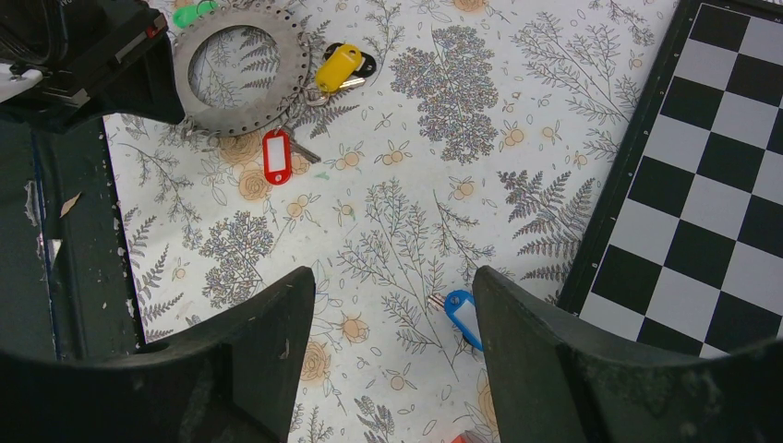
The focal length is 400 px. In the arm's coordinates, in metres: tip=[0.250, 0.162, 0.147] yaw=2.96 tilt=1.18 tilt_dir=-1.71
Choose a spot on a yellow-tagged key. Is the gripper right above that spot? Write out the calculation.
Yellow-tagged key: at (343, 62)
Going straight down, the gripper lands at: (415, 311)
Gap right in the picture ≈ -0.054 m
Gap up in the picture ≈ 0.201 m
Picture right, in the arm's axes = (cos(yaw), sin(yaw)) = (cos(2.96), sin(2.96)) = (-0.984, 0.181)
Picture up, in the arm's axes = (-sin(yaw), cos(yaw)) = (-0.181, -0.984)
Move = gap right * picture right + gap up * picture up = -0.054 * (-0.984, 0.181) + 0.201 * (-0.181, -0.984) = (0.017, -0.208) m
Target = tip + move = (0.250, 0.162) + (0.017, -0.208) = (0.267, -0.046) m
Length of the move = sqrt(0.017^2 + (-0.208)^2) = 0.209 m
Lined up (within 0.02 m)? 0.209 >= 0.02, so no
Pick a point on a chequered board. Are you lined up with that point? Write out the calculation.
Chequered board: at (686, 293)
Going straight down, the gripper lands at: (415, 311)
Gap right in the picture ≈ 0.174 m
Gap up in the picture ≈ 0.006 m
Picture right, in the arm's axes = (cos(yaw), sin(yaw)) = (cos(2.96), sin(2.96)) = (-0.984, 0.181)
Picture up, in the arm's axes = (-sin(yaw), cos(yaw)) = (-0.181, -0.984)
Move = gap right * picture right + gap up * picture up = 0.174 * (-0.984, 0.181) + 0.006 * (-0.181, -0.984) = (-0.172, 0.026) m
Target = tip + move = (0.250, 0.162) + (-0.172, 0.026) = (0.078, 0.188) m
Length of the move = sqrt((-0.172)^2 + 0.026^2) = 0.174 m
Lined up (within 0.02 m)? 0.174 >= 0.02, so no
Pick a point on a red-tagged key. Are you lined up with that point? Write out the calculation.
Red-tagged key: at (275, 140)
Going straight down, the gripper lands at: (415, 311)
Gap right in the picture ≈ -0.113 m
Gap up in the picture ≈ 0.140 m
Picture right, in the arm's axes = (cos(yaw), sin(yaw)) = (cos(2.96), sin(2.96)) = (-0.984, 0.181)
Picture up, in the arm's axes = (-sin(yaw), cos(yaw)) = (-0.181, -0.984)
Move = gap right * picture right + gap up * picture up = -0.113 * (-0.984, 0.181) + 0.140 * (-0.181, -0.984) = (0.086, -0.158) m
Target = tip + move = (0.250, 0.162) + (0.086, -0.158) = (0.336, 0.004) m
Length of the move = sqrt(0.086^2 + (-0.158)^2) = 0.180 m
Lined up (within 0.02 m)? 0.180 >= 0.02, so no
